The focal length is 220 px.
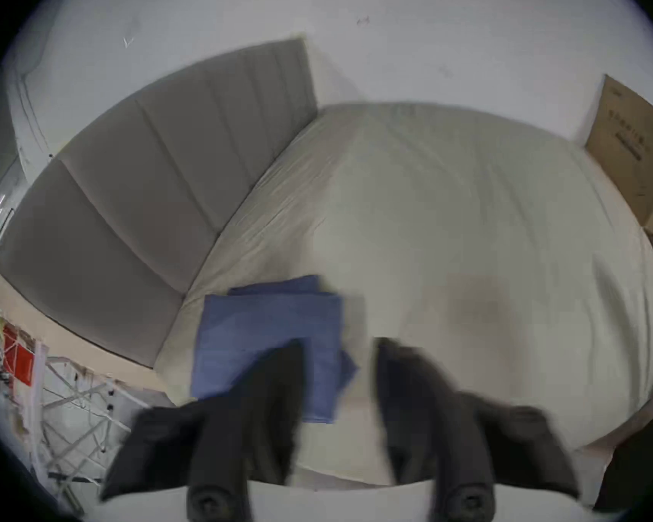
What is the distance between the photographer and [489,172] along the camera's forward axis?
0.418 meters

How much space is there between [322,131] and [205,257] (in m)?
0.563

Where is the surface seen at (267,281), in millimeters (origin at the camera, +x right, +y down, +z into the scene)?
(-100, 35, 361)

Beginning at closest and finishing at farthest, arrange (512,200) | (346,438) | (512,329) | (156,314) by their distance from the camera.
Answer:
(346,438), (512,329), (156,314), (512,200)

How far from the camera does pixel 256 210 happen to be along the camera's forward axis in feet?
1.558

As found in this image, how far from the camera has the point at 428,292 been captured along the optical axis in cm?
29.5

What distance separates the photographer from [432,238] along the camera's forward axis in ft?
1.126

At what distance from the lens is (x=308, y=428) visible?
22.0cm

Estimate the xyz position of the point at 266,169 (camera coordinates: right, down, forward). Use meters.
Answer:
(-0.175, -0.259, 0.570)

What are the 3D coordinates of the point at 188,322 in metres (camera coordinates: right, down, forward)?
(-0.257, 0.116, 0.344)

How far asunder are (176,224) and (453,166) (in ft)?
2.053

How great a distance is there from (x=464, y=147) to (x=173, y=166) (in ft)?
2.371

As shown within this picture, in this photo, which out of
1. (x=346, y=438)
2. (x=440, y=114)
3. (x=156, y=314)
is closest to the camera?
(x=346, y=438)

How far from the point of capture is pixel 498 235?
1.040 feet

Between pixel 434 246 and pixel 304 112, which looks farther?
pixel 304 112

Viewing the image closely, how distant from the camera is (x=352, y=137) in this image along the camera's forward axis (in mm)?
603

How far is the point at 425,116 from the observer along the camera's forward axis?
0.652 meters

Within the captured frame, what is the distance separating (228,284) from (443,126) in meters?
0.809

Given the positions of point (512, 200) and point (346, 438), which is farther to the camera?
point (512, 200)

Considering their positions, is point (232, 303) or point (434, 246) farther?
point (434, 246)

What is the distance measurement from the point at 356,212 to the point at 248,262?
228mm

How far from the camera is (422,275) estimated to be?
12.28 inches

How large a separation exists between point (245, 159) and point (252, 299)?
14.58 inches
